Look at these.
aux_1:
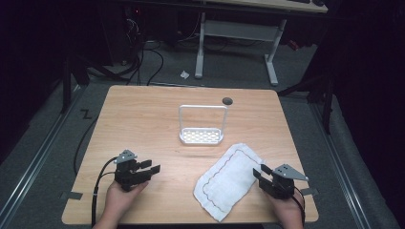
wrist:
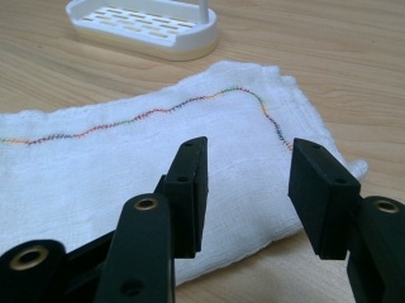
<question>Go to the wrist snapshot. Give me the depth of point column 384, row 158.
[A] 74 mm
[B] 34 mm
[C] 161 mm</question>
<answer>[C]</answer>
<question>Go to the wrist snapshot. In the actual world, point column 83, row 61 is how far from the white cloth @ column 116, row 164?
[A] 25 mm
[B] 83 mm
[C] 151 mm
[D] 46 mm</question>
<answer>[C]</answer>
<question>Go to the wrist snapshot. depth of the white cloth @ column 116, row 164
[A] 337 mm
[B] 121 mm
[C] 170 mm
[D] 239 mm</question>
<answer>[C]</answer>
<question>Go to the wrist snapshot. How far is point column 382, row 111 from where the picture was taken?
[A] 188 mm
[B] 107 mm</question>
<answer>[A]</answer>
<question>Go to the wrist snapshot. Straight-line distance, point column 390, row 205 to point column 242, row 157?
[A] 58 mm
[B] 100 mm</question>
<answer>[B]</answer>
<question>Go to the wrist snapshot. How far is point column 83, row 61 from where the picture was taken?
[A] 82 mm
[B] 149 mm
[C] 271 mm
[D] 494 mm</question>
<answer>[C]</answer>
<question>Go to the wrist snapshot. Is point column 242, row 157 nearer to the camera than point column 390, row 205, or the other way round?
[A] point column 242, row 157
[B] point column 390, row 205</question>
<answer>[B]</answer>
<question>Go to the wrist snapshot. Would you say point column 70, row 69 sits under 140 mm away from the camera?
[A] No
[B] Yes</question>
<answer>[A]</answer>
